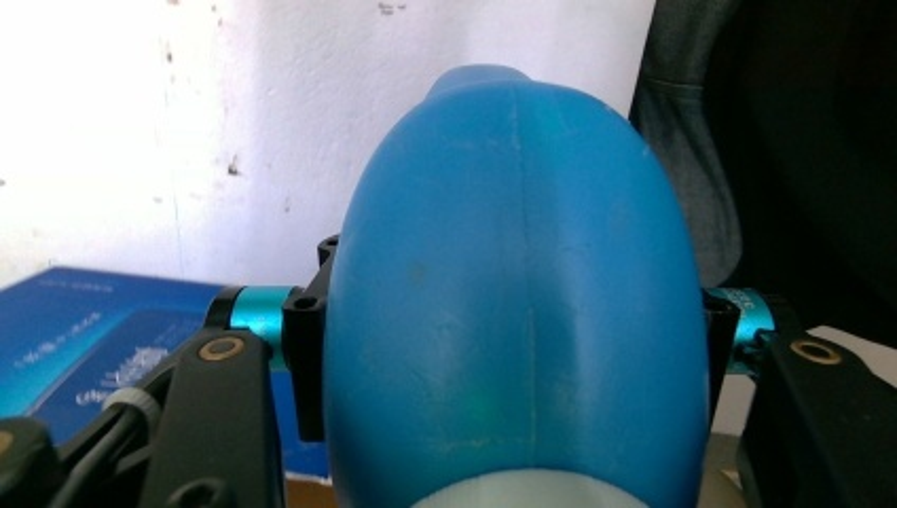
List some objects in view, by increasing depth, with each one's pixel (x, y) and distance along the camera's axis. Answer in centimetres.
1. blue box: [68, 337], 25.3 cm
2. dark gray fabric: [667, 111], 40.2 cm

